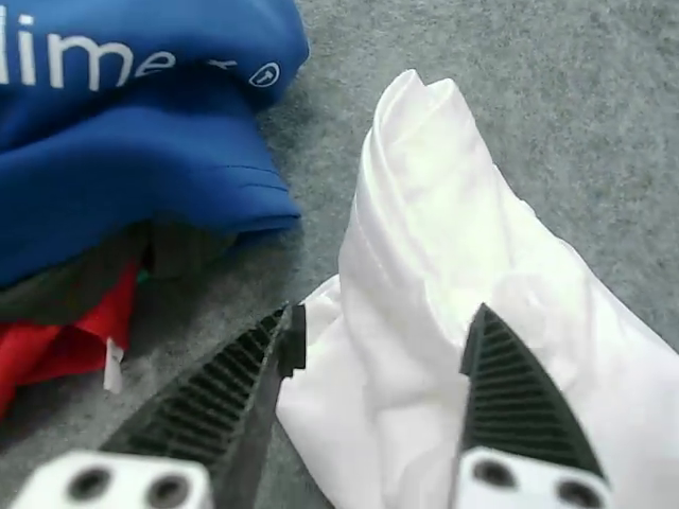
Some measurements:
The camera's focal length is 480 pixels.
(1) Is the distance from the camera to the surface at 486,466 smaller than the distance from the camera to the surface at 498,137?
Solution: Yes
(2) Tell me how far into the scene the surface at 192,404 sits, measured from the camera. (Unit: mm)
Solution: Around 90 mm
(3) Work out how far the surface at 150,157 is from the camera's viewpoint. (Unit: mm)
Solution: Around 133 mm
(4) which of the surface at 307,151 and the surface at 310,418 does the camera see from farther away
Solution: The surface at 307,151
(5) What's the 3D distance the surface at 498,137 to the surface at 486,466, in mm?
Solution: Around 157 mm
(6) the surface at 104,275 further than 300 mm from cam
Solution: No
